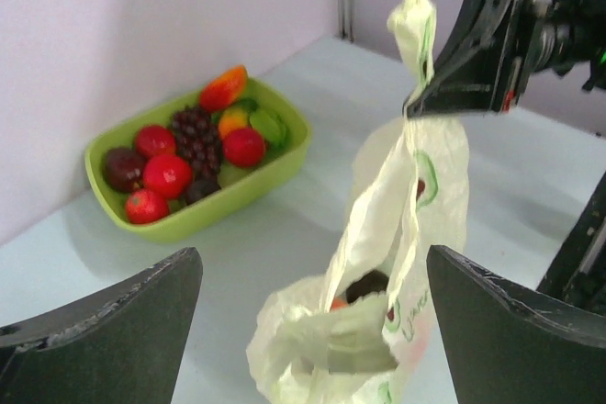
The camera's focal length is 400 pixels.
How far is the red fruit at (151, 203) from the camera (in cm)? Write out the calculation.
Real size ≈ 6.1 cm
Edges: (126, 212), (165, 199)
Size in pixels = sqrt((165 - 126)^2 + (212 - 199)^2) = 41 px
Distance = focal length * real size / size in pixels = 400 * 6.1 / 41 = 59.5 cm
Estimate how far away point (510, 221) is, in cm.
62.4
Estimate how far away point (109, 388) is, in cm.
8.4
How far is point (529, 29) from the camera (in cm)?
32.2
